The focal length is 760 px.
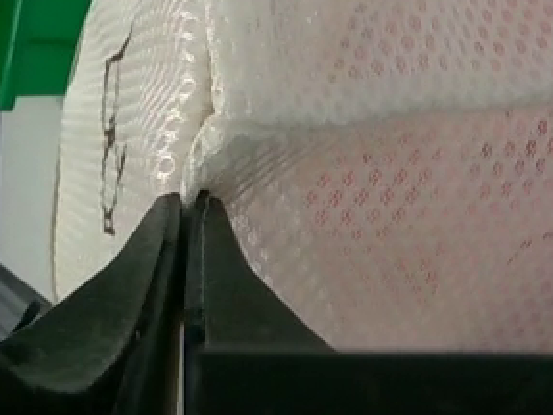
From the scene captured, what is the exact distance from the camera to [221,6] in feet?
0.47

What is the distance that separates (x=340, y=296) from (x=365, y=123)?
0.04 metres

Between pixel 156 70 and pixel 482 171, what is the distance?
0.245 ft

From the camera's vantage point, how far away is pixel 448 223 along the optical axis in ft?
0.55

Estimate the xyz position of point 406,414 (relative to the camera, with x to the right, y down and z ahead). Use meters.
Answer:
(0.005, 0.009, 0.034)

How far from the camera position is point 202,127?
0.15 metres

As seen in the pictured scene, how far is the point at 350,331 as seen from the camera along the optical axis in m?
0.17

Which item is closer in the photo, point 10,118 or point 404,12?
point 404,12

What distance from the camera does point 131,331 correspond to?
84mm

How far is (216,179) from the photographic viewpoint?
0.15 meters

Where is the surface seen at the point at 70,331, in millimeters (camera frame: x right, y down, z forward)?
(-23, 13, 83)

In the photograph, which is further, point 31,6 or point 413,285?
point 31,6

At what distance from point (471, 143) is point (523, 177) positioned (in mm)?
16

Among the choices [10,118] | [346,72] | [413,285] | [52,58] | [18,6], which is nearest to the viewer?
[346,72]

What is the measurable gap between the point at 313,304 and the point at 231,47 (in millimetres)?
59

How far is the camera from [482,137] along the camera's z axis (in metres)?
0.16

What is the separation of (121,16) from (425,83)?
8.6 centimetres

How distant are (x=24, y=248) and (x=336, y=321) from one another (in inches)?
23.85

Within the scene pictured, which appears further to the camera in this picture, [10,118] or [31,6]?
[10,118]

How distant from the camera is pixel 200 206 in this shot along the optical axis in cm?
13.6

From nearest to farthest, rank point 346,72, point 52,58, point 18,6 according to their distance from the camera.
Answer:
point 346,72 → point 18,6 → point 52,58

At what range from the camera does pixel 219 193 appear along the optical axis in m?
0.15

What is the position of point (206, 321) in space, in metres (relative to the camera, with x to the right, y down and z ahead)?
(-0.008, 0.013, 0.087)
